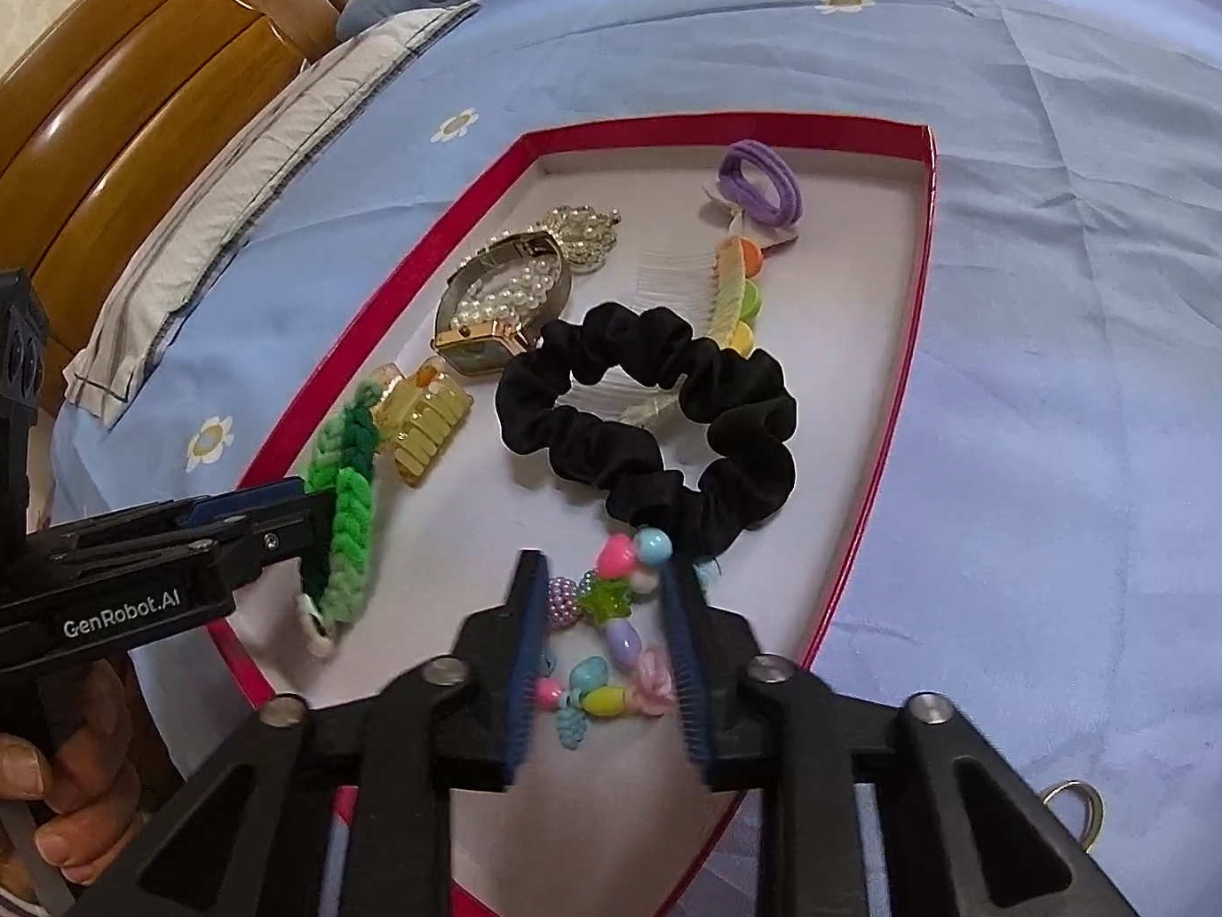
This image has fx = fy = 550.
> How wide must the gripper open to fit around the black scrunchie near (731,391) (cm)? Roughly is fine. Just the number.
5
> Please give distance of the red-rimmed tray near (568,865) from the black scrunchie near (731,391). I need it in cm. Roughly is fine. Just the number.
13
